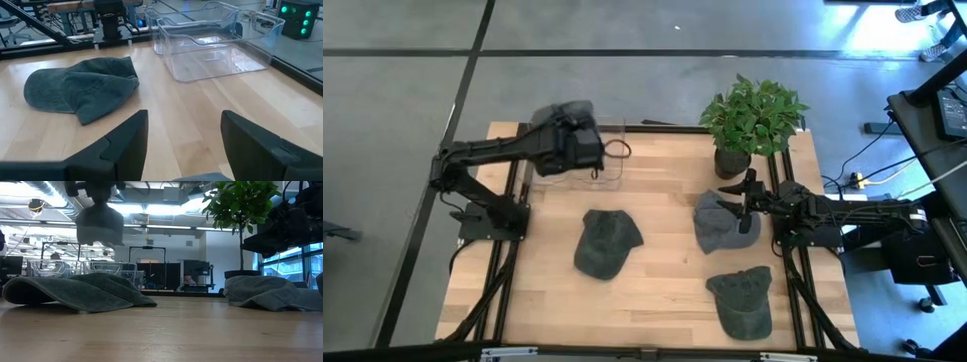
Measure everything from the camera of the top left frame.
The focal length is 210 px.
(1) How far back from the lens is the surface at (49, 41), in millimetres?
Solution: 747 mm
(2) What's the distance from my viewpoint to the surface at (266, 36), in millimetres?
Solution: 448 mm
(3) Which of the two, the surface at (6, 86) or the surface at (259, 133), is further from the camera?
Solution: the surface at (6, 86)
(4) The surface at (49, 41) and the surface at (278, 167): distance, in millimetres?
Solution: 829 mm
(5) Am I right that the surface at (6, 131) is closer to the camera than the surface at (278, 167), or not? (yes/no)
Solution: no
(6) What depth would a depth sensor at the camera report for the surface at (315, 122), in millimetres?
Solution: 323 mm
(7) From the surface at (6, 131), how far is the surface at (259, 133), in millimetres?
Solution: 409 mm
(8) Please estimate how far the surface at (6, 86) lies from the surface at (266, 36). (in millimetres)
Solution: 601 mm
